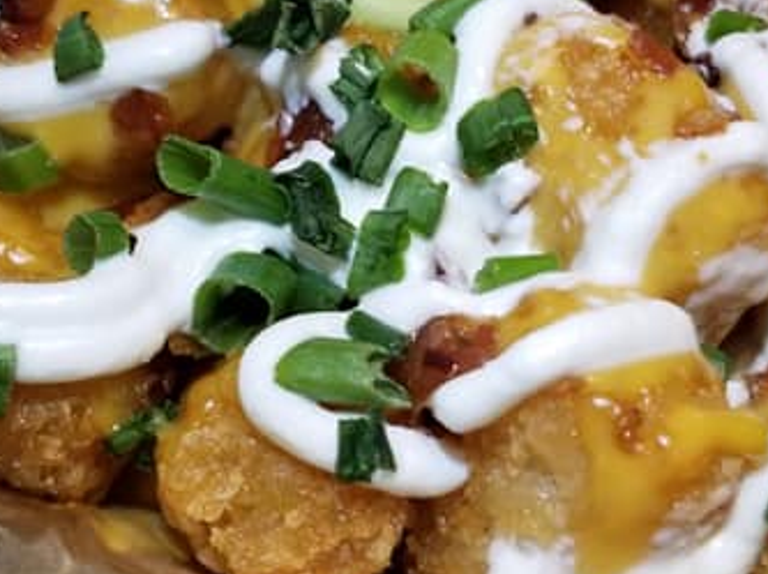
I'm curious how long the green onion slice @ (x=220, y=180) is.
~0.5 inches
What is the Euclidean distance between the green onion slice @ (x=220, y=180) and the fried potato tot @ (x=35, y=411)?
~1.0 inches
